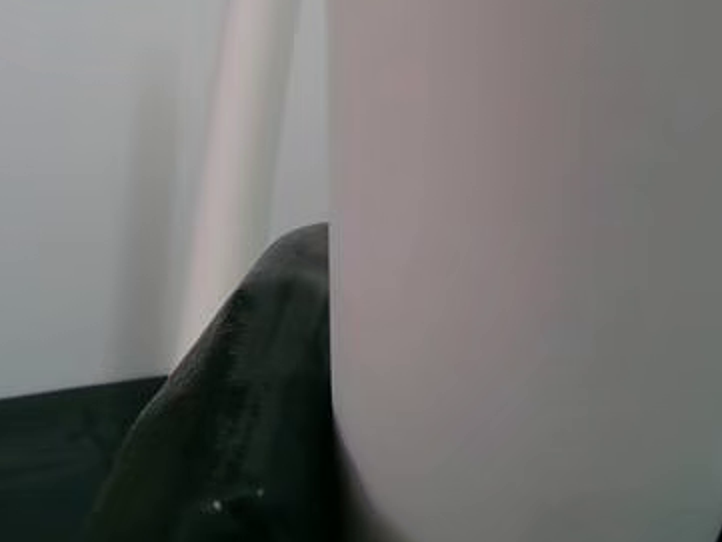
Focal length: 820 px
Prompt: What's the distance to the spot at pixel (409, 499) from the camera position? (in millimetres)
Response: 61 mm or so.

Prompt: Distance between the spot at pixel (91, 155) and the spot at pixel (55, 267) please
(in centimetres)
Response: I get 6.6 cm.

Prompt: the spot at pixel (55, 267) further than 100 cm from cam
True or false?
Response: false

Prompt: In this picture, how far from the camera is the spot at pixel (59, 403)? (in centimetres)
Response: It's 49.8 cm away.

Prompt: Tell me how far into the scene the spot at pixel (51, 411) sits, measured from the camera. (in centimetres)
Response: Depth: 49.5 cm.

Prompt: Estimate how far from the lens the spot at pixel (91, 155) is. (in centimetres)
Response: Close to 44.8 cm.

